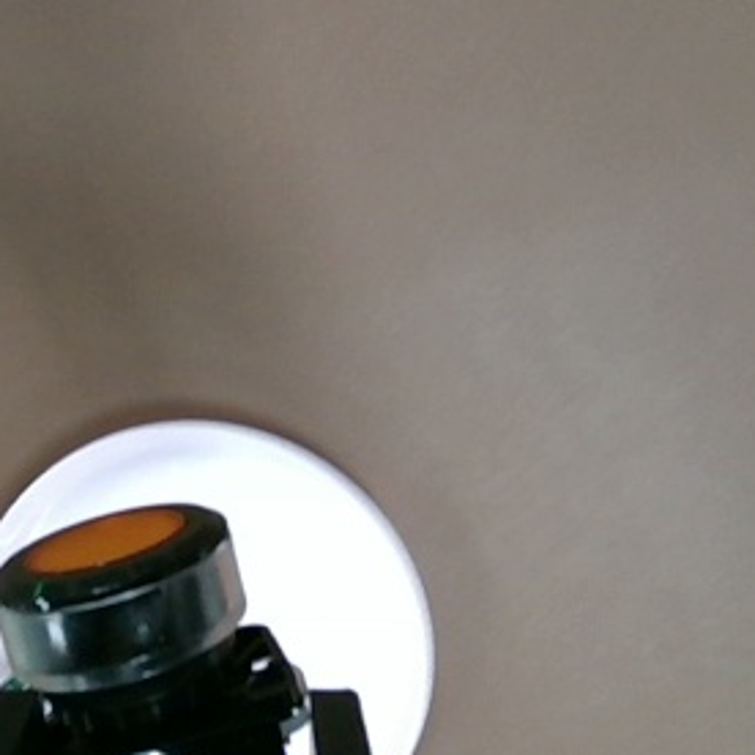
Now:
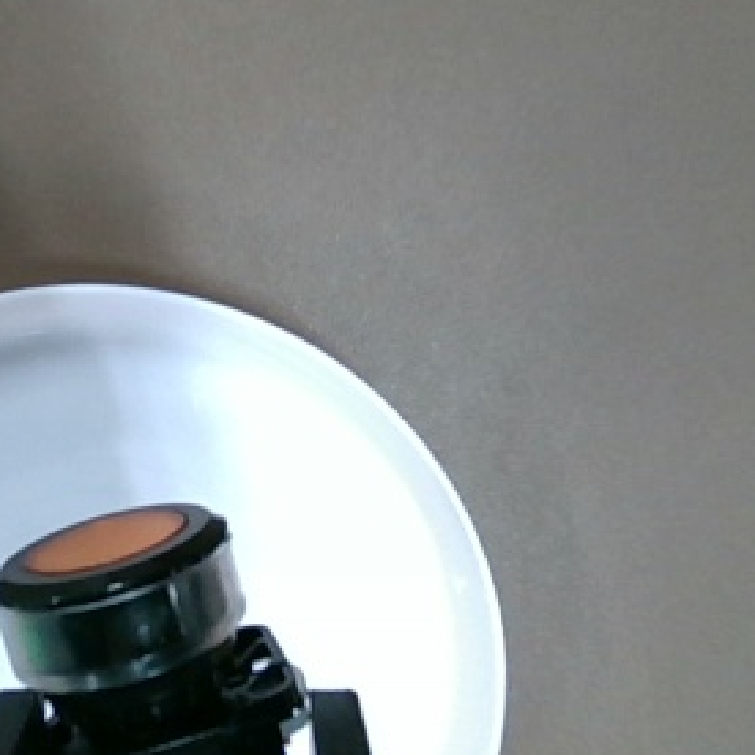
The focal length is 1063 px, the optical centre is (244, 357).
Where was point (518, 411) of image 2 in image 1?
[439, 496]
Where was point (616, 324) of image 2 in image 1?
[497, 442]
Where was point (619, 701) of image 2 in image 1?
[518, 674]
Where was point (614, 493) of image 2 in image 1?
[503, 545]
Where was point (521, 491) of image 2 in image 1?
[444, 543]
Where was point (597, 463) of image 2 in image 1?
[491, 526]
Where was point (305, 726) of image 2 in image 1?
on the gripper
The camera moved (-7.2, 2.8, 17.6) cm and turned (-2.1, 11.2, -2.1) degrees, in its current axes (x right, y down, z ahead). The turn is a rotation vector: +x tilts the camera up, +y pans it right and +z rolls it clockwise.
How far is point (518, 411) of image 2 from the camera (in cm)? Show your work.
In image 1: (439, 496)
Lens distortion: small
Corrected for the turn = (439, 496) rotated by (2.1, -11.2, 2.1) degrees = (224, 458)
Parallax in x = 224 - 518 = -294 px
Pixels from centre = 224 - 244 = -20 px
Depth = (focal length · move right - pixels from centre · move ahead) / parallax = (1063 · (-7.2) - (-20) · 17.6) / (-294) = (-7653.6 - (-352)) / (-294) = -7301.6 / (-294) = 24.8 cm
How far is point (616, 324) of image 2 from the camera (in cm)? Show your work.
In image 1: (497, 442)
Lens distortion: small
Corrected for the turn = (497, 442) rotated by (2.1, -11.2, 2.1) degrees = (282, 406)
Parallax in x = 282 - 616 = -334 px
Pixels from centre = 282 - 244 = 38 px
Depth = (focal length · move right - pixels from centre · move ahead) / parallax = (1063 · (-7.2) - 38 · 17.6) / (-334) = (-7653.6 - 668.8) / (-334) = -8322.4 / (-334) = 24.9 cm
